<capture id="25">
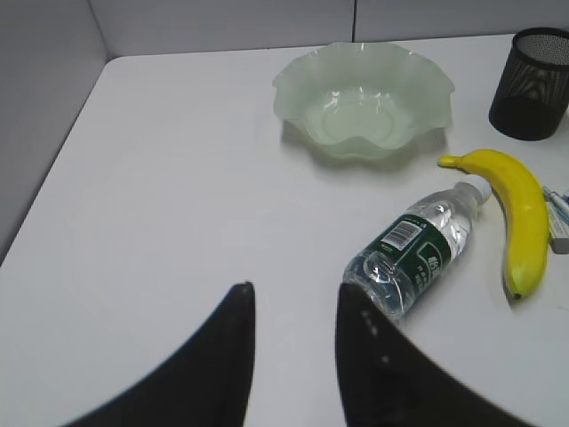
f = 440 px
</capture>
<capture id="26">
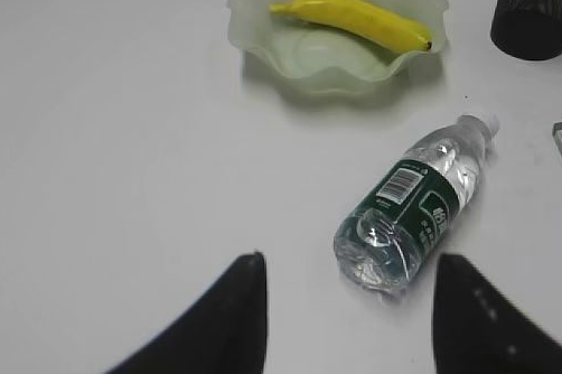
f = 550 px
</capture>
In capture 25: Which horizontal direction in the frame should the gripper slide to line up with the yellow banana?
right
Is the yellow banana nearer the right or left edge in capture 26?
right
